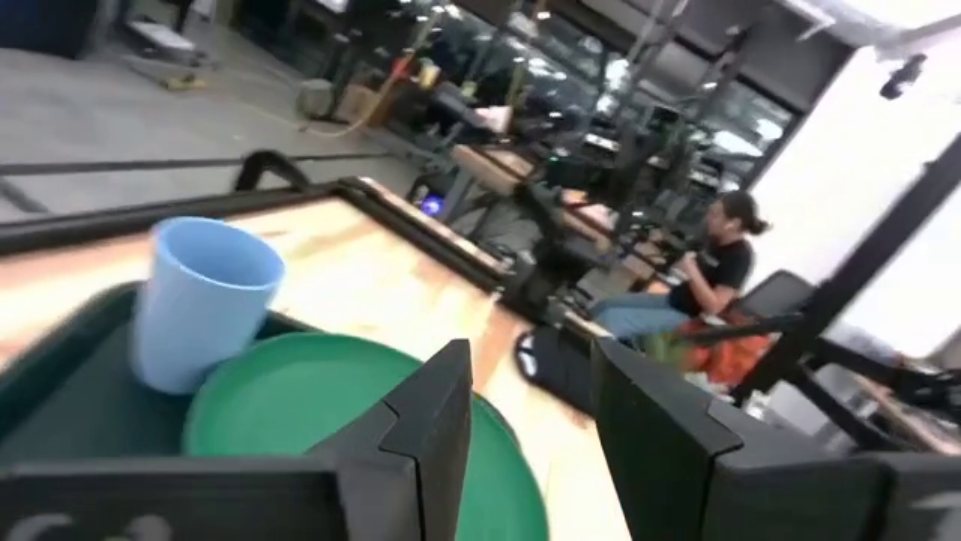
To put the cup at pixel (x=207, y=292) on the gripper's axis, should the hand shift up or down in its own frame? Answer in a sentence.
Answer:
To aim directly at the cup at pixel (x=207, y=292), the end effector must shift, in its own frame, down.
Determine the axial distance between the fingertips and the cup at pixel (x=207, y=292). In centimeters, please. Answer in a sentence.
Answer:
Ignoring sideways offset, the cup at pixel (x=207, y=292) is ahead of the fingertips along the approach axis by 17 centimeters.
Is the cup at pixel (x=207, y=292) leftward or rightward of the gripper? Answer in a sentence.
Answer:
In the photo, the cup at pixel (x=207, y=292) is found to the left of the gripper.
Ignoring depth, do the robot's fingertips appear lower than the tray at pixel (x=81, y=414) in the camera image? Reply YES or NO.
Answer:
NO.
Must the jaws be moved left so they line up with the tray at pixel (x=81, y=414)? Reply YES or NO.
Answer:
YES
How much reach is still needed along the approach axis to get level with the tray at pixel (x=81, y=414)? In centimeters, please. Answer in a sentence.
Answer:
Counting only the direction the gripper points, the tray at pixel (x=81, y=414) is ahead of the jaw tips by 14 centimeters.
